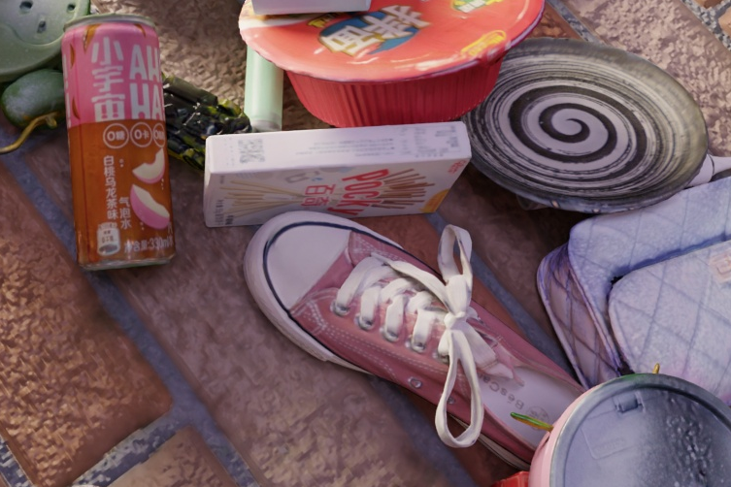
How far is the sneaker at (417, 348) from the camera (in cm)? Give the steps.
Edges: (274, 217), (565, 409)
True span parallel to the image plane ≈ 20.4 cm
Span in pixels = √((565 − 274)² + (409 − 217)²) = 349 px
Focal length ≈ 890 px
Depth = focal length × true span / span in pixels = 890 × 20.4 / 349 = 52.0 cm
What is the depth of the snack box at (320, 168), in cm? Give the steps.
Edges: (204, 182), (467, 165)
True span parallel to the image plane ≈ 16.3 cm
Span in pixels = √((467 − 204)² + (182 − 165)²) = 264 px
Depth = focal length × true span / span in pixels = 890 × 16.3 / 264 = 55.0 cm
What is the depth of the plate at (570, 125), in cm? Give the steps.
Edges: (467, 125), (706, 125)
True span parallel to the image plane ≈ 16.4 cm
Span in pixels = 706 − 467 = 239 px
Depth = focal length × true span / span in pixels = 890 × 16.4 / 239 = 61.1 cm
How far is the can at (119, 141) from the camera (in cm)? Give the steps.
Edges: (108, 14), (126, 267)
True span parallel to the image plane ≈ 15.1 cm
Span in pixels = √((126 − 108)² + (267 − 14)²) = 254 px
Depth = focal length × true span / span in pixels = 890 × 15.1 / 254 = 52.9 cm
